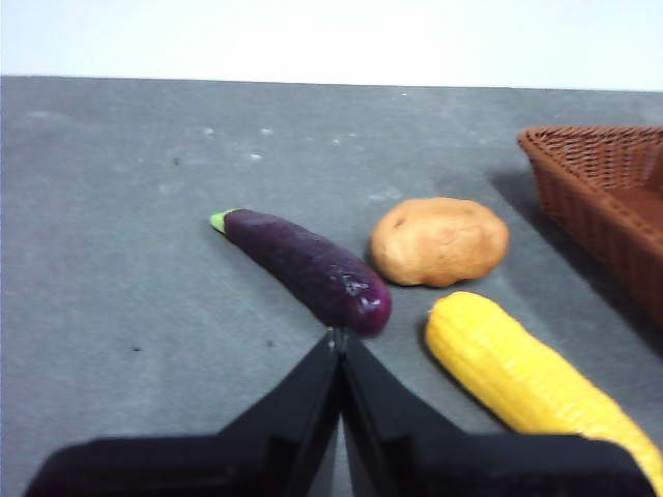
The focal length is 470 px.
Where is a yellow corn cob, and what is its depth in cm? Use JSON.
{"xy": [534, 378], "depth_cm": 22.4}
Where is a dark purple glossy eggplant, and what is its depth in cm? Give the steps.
Location: (307, 267)
Edges: (288, 289), (329, 241)
Size in pixels = √((329 − 288)² + (289 − 241)²) = 63 px
Physical size ≈ 4.2 cm
Depth = focal length × physical size / size in pixels = 470 × 4.2 / 63 = 31.3 cm
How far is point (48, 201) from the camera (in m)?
0.384
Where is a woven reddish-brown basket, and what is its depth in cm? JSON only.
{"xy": [607, 198], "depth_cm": 33.3}
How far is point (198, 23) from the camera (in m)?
0.649
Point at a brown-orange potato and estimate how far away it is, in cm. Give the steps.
Location: (439, 239)
Edges: (369, 242), (508, 242)
Size in pixels = 508 − 369 = 139 px
Physical size ≈ 9.5 cm
Depth = focal length × physical size / size in pixels = 470 × 9.5 / 139 = 32.1 cm
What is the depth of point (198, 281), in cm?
32.0
